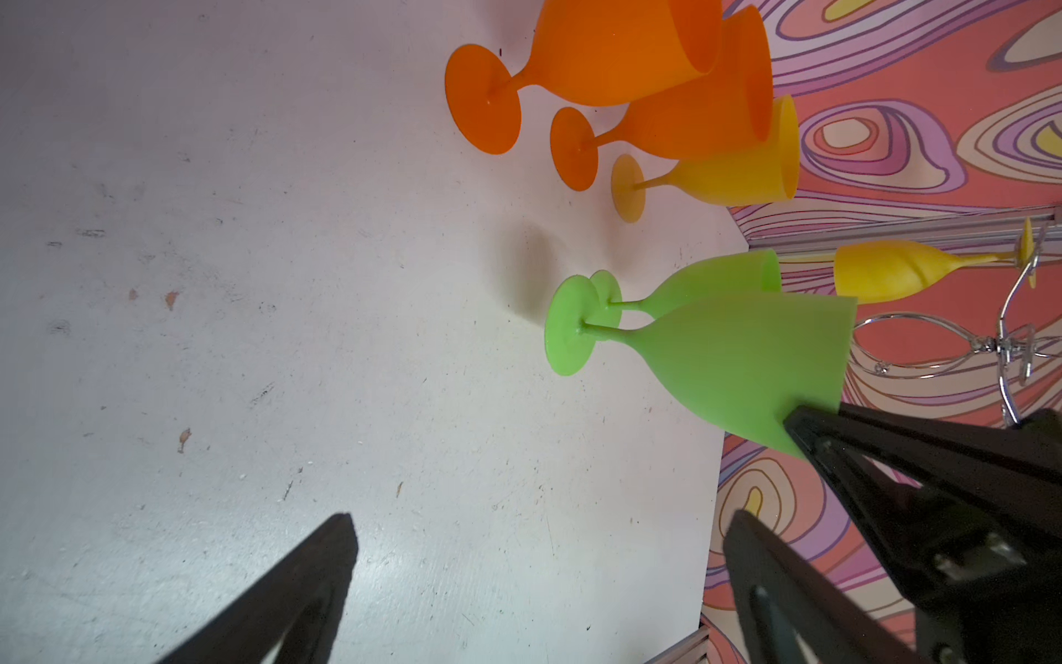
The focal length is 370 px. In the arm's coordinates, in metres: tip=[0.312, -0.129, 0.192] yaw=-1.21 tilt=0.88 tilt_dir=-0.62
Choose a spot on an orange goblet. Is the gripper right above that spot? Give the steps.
Orange goblet: at (614, 51)
Going straight down, the gripper lands at: (312, 413)
Offset right in the image ~ 0.102 m
Offset up in the image ~ 0.180 m
Image right, in the arm's axes = (cos(yaw), sin(yaw)) = (cos(-1.21), sin(-1.21)) = (0.353, -0.936)
Image up, in the arm's axes = (-sin(yaw), cos(yaw)) = (0.936, 0.353)
Move = offset right * image right + offset up * image up = 0.102 * (0.353, -0.936) + 0.180 * (0.936, 0.353) = (0.204, -0.032) m
New position = tip + move = (0.312, -0.129) + (0.204, -0.032) = (0.516, -0.161) m
Length of the move = sqrt(0.204**2 + (-0.032)**2) = 0.206 m
Lined up (within 0.02 m)? 0.206 >= 0.02, so no
